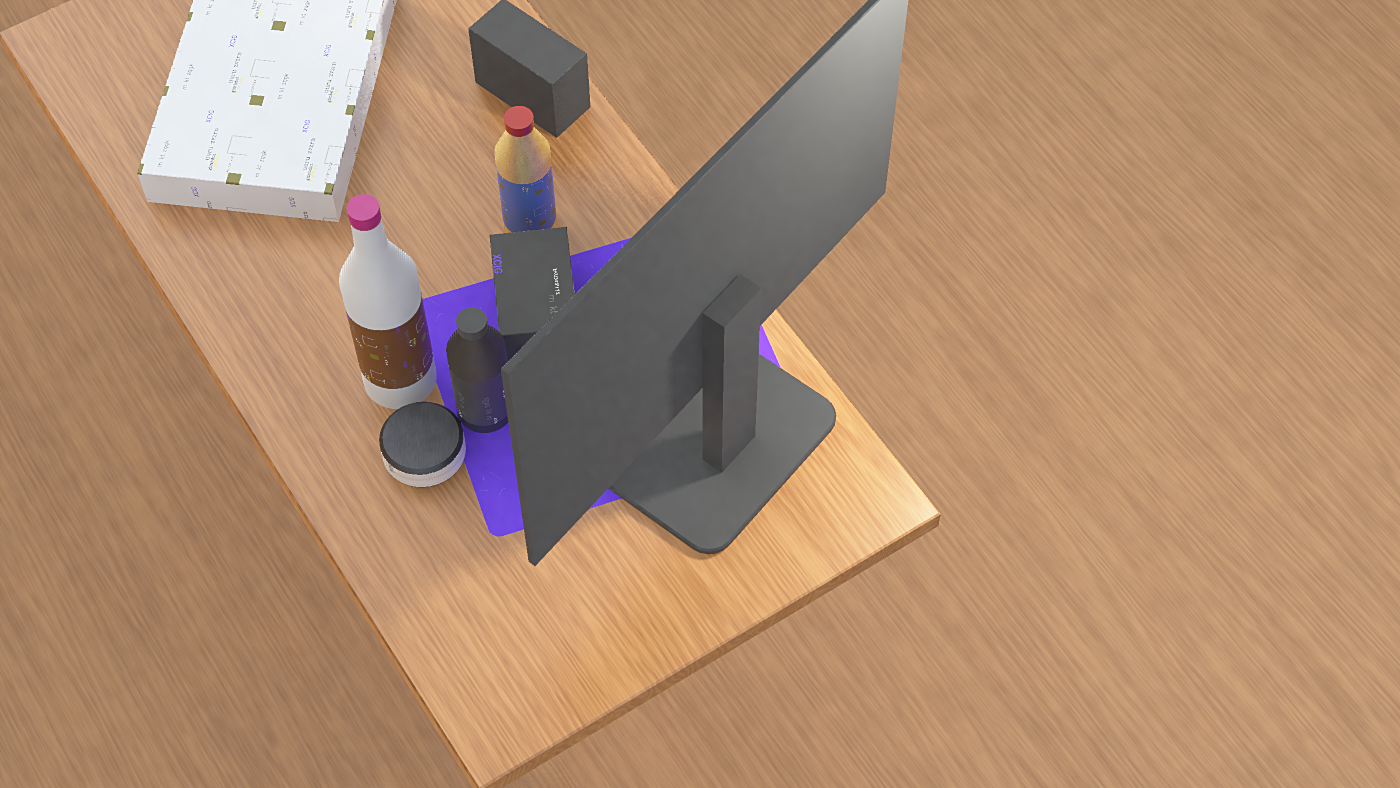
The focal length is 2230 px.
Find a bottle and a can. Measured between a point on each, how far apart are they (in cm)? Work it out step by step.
Bottle: pixel (385, 312), depth ≈ 214.9 cm
Can: pixel (422, 444), depth ≈ 224.0 cm
Difference in the image plane ≈ 13.2 cm
Depth difference = 224.0 − 214.9 = 9.1 cm
Distance = √(difference in the image plane² + depth difference²) = √(13.2² + 9.1²) = 16.0 cm
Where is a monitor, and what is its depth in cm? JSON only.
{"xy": [707, 316], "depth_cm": 202.8}
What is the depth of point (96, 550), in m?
3.008
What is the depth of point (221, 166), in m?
2.399
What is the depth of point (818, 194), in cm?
210.9
